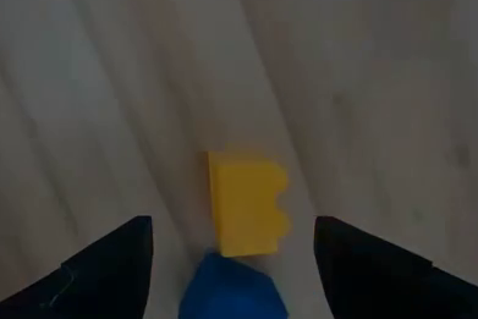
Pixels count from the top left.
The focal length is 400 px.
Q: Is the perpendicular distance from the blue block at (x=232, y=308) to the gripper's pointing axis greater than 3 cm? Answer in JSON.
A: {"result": true}
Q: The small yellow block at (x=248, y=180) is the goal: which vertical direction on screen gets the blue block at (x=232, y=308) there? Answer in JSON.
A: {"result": "up"}
